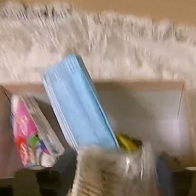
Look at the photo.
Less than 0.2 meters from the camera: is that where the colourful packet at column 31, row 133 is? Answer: No.
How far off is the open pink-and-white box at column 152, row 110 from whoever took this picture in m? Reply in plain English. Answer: Depth: 0.280 meters.
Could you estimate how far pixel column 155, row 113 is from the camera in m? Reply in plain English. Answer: Its depth is about 0.282 meters.
